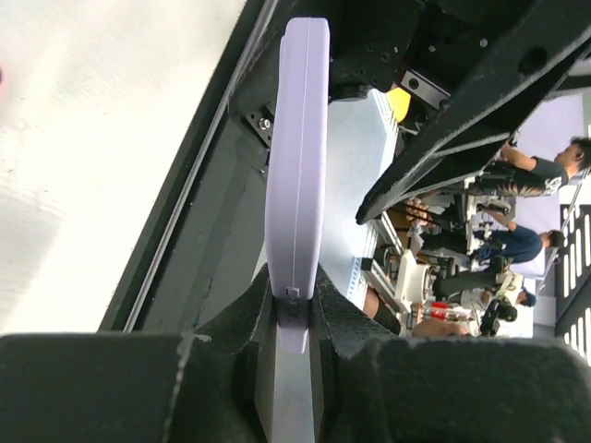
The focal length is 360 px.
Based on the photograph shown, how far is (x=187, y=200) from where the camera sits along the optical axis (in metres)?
0.352

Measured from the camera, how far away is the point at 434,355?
0.033m

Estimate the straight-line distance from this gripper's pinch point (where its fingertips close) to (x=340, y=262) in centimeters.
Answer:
55.8

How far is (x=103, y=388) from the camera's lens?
0.102 feet

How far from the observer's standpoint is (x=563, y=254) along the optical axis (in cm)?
443.9

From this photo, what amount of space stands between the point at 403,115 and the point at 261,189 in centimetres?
77.7

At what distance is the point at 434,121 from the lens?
13.7 cm

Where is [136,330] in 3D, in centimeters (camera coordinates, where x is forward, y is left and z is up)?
(30.7, 13.8, -8.8)

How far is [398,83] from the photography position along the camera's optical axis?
198 mm

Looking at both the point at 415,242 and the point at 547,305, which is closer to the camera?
the point at 415,242

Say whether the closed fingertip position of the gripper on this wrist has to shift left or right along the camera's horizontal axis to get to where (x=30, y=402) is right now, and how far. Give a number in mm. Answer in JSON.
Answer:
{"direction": "left", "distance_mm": 21}

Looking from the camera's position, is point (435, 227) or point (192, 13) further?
point (435, 227)

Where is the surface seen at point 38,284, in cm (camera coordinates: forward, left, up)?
(23.7, 17.2, -3.8)

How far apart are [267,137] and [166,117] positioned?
5.72 inches

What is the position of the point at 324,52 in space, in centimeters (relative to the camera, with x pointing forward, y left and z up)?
(9.0, -0.7, 4.4)

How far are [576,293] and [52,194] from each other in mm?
5486

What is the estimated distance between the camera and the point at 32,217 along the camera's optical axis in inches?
9.11

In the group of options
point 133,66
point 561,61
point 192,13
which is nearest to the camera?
point 561,61

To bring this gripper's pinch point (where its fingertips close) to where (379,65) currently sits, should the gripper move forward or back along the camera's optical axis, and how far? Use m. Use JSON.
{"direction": "forward", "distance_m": 0.045}

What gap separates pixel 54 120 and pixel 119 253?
10.6 cm

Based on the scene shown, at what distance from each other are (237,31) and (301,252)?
15.45 inches

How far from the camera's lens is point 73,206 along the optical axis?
25.4 centimetres

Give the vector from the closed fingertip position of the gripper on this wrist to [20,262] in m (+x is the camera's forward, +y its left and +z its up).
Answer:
(0.078, 0.174, -0.005)

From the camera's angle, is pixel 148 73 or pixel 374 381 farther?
pixel 148 73

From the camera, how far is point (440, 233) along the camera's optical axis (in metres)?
3.932

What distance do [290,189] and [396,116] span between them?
39.96 inches

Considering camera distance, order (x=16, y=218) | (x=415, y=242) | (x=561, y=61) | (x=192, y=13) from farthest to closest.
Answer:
(x=415, y=242)
(x=192, y=13)
(x=16, y=218)
(x=561, y=61)
